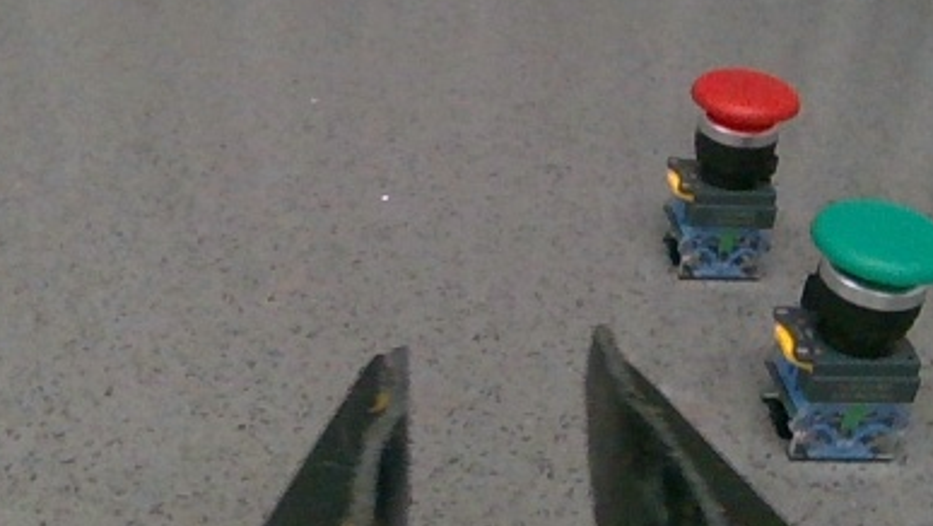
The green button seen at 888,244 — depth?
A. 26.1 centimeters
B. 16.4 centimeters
A

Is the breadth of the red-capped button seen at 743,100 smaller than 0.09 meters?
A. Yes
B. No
A

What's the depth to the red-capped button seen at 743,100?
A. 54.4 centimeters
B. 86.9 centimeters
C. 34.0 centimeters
C

